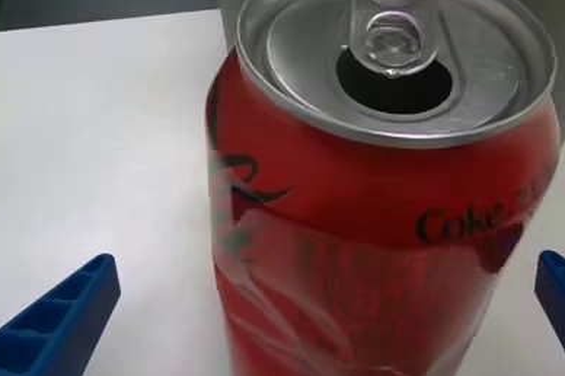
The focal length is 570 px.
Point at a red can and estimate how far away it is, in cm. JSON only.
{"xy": [369, 169], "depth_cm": 8.2}
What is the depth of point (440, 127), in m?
0.085
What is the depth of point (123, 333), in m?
0.182
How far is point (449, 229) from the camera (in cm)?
8.6
